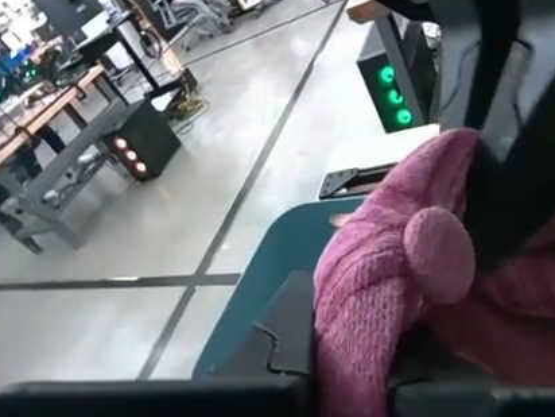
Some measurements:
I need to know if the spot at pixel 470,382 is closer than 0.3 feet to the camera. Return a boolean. True
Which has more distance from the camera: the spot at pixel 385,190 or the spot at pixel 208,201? The spot at pixel 208,201
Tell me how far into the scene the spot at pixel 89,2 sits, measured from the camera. 12.8 feet
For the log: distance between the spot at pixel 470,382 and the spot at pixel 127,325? 8.2 feet
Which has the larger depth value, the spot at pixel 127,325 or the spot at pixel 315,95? The spot at pixel 315,95
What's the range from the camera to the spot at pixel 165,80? 15.8 feet
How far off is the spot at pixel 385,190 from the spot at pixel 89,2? 14.9 feet
